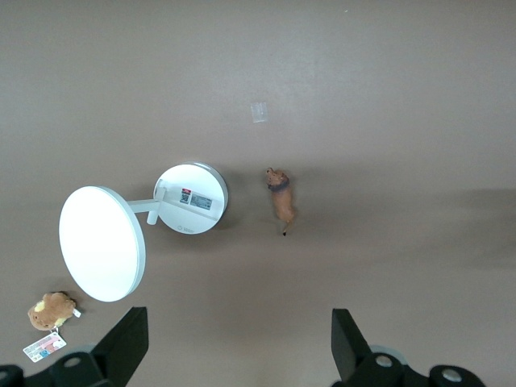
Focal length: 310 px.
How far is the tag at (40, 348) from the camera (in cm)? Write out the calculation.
Actual size ≈ 7.7 cm
Endpoints: (28, 356), (61, 337)
Apparent size = √((61 − 28)² + (356 − 337)²) = 38 px
Depth = focal length × actual size ÷ apparent size = 310 × 7.7 ÷ 38 = 62.8 cm
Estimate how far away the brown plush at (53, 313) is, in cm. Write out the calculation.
Actual size ≈ 5.9 cm
Endpoints: (40, 300), (63, 323)
Apparent size = √((63 − 40)² + (323 − 300)²) = 33 px
Depth = focal length × actual size ÷ apparent size = 310 × 5.9 ÷ 33 = 55.4 cm
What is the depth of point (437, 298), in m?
0.56
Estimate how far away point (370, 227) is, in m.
0.54
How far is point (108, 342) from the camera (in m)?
0.12
